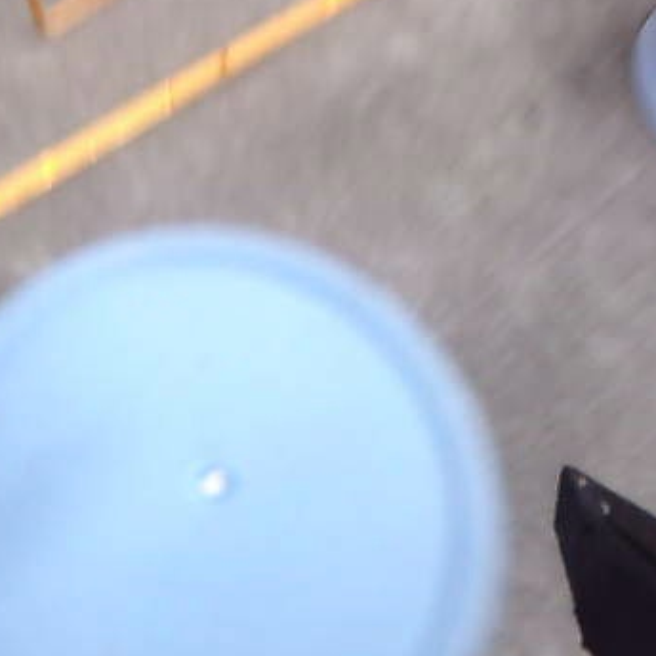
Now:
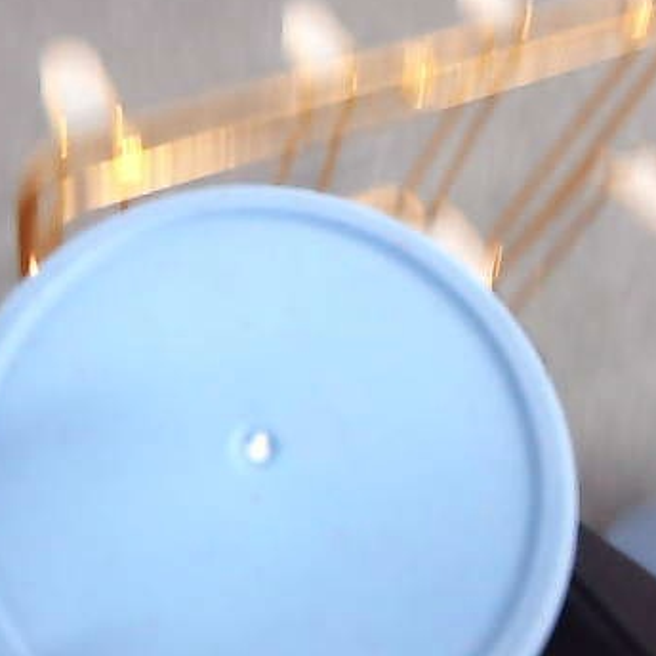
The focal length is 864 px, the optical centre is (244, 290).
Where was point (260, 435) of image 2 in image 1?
moved
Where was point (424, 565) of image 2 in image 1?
moved
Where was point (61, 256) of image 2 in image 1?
moved
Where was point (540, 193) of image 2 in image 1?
out of view
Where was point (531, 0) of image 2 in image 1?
out of view
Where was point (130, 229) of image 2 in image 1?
moved
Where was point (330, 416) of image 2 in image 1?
moved
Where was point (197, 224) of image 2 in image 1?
moved
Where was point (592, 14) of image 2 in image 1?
out of view
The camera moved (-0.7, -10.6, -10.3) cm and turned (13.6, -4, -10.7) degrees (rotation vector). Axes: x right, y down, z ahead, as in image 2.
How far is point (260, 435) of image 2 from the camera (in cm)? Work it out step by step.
Same point in image 1: it moved, so can't triangulate
Estimated depth ≈ 8.2 cm
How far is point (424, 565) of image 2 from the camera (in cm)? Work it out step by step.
Same point in image 1: it moved, so can't triangulate
Estimated depth ≈ 7.8 cm
